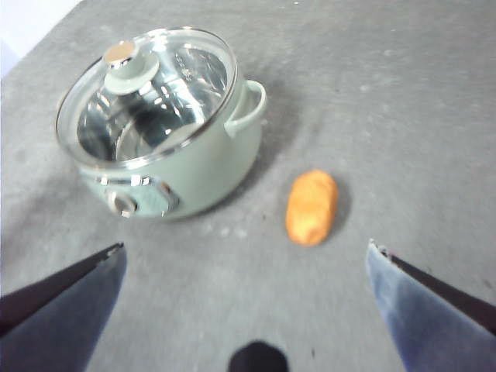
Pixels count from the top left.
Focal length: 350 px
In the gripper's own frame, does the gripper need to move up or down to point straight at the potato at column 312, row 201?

The gripper should go down.

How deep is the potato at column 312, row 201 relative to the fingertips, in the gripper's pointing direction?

Looks like 0.238 meters.

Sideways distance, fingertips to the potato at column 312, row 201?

Looks like 0.065 meters to the right.

